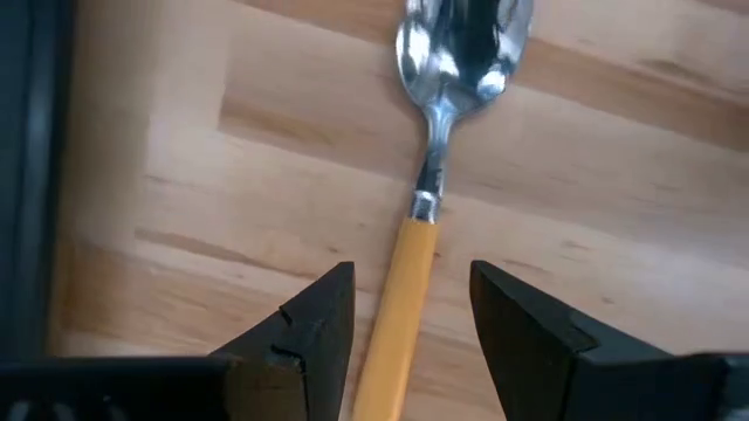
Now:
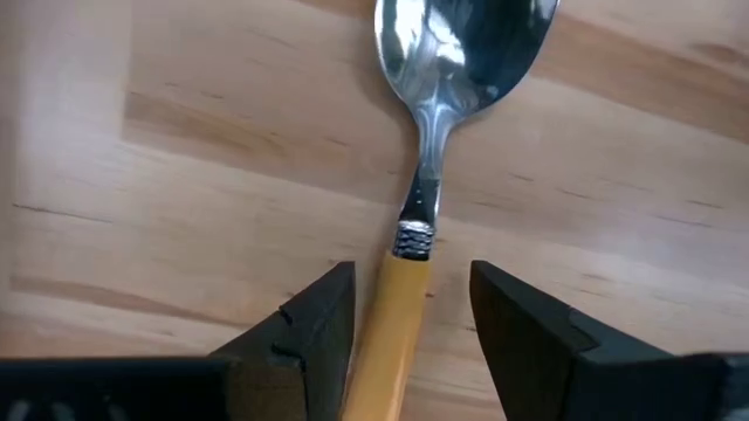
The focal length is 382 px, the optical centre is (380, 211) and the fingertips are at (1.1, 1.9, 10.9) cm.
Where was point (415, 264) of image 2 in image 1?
[425, 225]
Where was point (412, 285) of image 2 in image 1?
[423, 244]
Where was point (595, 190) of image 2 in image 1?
[572, 175]
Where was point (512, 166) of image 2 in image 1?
[504, 154]
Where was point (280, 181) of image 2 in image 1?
[326, 162]
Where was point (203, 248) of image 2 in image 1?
[270, 211]
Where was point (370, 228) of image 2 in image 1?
[392, 199]
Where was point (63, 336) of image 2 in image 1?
[168, 275]
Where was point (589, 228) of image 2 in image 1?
[570, 206]
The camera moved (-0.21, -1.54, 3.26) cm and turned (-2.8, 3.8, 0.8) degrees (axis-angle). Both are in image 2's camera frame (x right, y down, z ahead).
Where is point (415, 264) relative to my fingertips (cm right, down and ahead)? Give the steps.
Same point in image 1: (425, 225)
Lens distortion: small
Corrected for the turn = (425, 225) rotated by (2.8, -3.8, -0.8) degrees = (400, 206)
Parallax in y = 206 - 264 = -58 px
Pixels from centre = 206 - 211 = -5 px
Depth = (focal length * move down - pixels from centre * move ahead) / parallax = (382 * (-1.54) - (-5) * 3.26) / (-58) = (-588.28 - (-16.3)) / (-58) = -571.98 / (-58) = 9.9 cm
Right of the camera = (x - centre x) * depth / focal length = (415 - 380) * 9.9 / 382 = 0.9 cm
Down from the camera = (y - centre y) * depth / focal length = (264 - 211) * 9.9 / 382 = 1.4 cm
Offset = (right, down, depth) - fingertips = (0.9, 1.4, 9.9) - (1.1, 1.9, 10.9) = (-0.2, -0.5, -1.0) cm
Between the fingers? yes
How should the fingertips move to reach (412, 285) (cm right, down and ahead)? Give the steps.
Same point in image 1: (423, 244)
Lens distortion: small
Corrected for the turn = (423, 244) rotated by (2.8, -3.8, -0.8) degrees = (398, 225)
Parallax in y = 225 - 285 = -60 px
Pixels from centre = 225 - 211 = 14 px
Depth = (focal length * move down - pixels from centre * move ahead) / parallax = (382 * (-1.54) - 14 * 3.26) / (-60) = (-588.28 - 45.64) / (-60) = -633.92 / (-60) = 10.6 cm
Right of the camera = (x - centre x) * depth / focal length = (412 - 380) * 10.6 / 382 = 0.9 cm
Down from the camera = (y - centre y) * depth / focal length = (285 - 211) * 10.6 / 382 = 2.1 cm
Offset = (right, down, depth) - fingertips = (0.9, 2.1, 10.6) - (1.1, 1.9, 10.9) = (-0.2, 0.2, -0.3) cm
Between the fingers? yes
